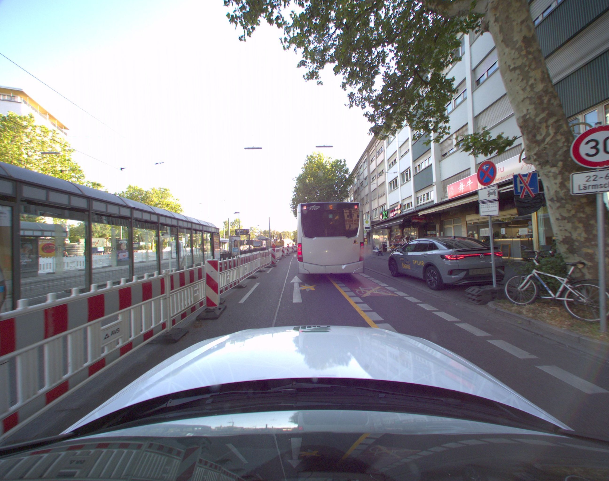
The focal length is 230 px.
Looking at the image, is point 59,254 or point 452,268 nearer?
point 59,254

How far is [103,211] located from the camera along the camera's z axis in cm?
570

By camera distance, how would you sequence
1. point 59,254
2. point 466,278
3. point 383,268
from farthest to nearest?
point 383,268, point 466,278, point 59,254

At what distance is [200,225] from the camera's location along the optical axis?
11.7m

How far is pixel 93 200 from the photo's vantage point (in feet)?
17.6

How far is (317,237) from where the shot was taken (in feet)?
27.3

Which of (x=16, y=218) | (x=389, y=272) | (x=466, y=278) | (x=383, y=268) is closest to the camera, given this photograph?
(x=16, y=218)

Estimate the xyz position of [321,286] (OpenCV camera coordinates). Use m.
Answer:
(0.46, 1.64, 7.99)

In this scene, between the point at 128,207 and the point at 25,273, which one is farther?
the point at 128,207

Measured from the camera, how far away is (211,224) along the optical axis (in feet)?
46.8

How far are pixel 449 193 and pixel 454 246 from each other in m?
8.09

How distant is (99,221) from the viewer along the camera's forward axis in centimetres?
746

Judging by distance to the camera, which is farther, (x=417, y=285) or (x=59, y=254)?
(x=417, y=285)

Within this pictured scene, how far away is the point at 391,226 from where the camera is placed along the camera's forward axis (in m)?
25.9

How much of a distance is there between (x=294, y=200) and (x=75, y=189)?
38.1 metres

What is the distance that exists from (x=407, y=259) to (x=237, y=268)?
614cm

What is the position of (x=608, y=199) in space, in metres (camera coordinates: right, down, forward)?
(13.89, -1.83, 10.56)

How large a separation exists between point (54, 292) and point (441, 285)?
7.80 m

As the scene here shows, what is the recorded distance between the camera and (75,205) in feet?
16.3

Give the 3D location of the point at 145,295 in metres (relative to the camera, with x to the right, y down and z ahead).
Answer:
(-2.30, 0.78, 3.20)

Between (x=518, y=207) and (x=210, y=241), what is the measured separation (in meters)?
13.8

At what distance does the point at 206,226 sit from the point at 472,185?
45.5 ft

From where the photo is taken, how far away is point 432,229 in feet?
91.4
